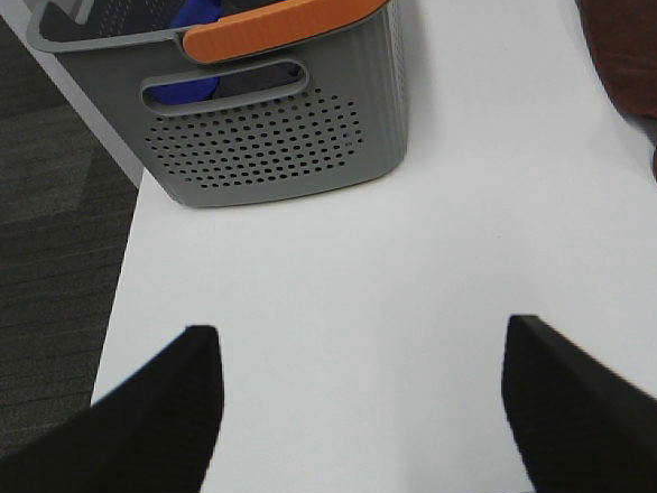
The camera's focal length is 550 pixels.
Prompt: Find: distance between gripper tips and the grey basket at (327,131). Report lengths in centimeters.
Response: Around 32.8 centimeters to the grey basket at (327,131).

